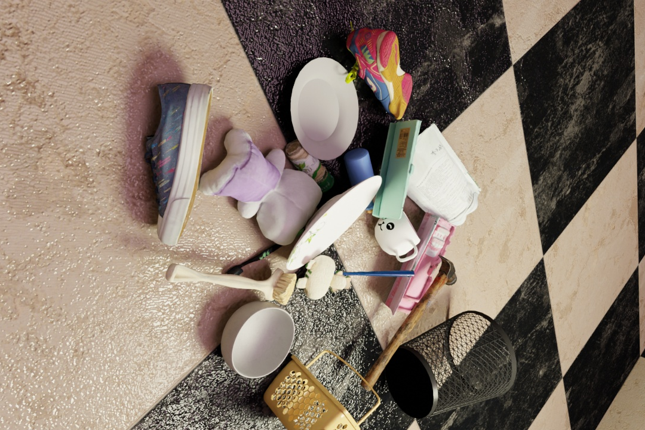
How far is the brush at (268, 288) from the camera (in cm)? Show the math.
Opposite edges: (169, 266), (293, 290)
True size across the line of sight ≈ 20.3 cm
Size in the image = √((293 − 169)² + (290 − 266)²) = 126 px
Focal length ≈ 550 px
Distance from the camera = focal length × true size / size in the image = 550 × 20.3 / 126 = 88.6 cm
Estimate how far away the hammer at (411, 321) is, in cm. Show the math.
Opposite edges: (449, 260), (367, 390)
True size across the line of sight ≈ 33.2 cm
Size in the image = √((449 − 367)² + (390 − 260)²) = 154 px
Distance from the camera = focal length × true size / size in the image = 550 × 33.2 / 154 = 118.6 cm
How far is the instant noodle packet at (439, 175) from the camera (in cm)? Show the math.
Opposite edges: (419, 134), (472, 212)
True size across the line of sight ≈ 21.0 cm
Size in the image = √((472 − 419)² + (212 − 134)²) = 94 px
Distance from the camera = focal length × true size / size in the image = 550 × 21.0 / 94 = 122.9 cm
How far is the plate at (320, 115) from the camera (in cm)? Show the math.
Opposite edges: (324, 57), (324, 160)
True size across the line of sight ≈ 17.8 cm
Size in the image = 160 − 57 = 103 px
Distance from the camera = focal length × true size / size in the image = 550 × 17.8 / 103 = 95.0 cm
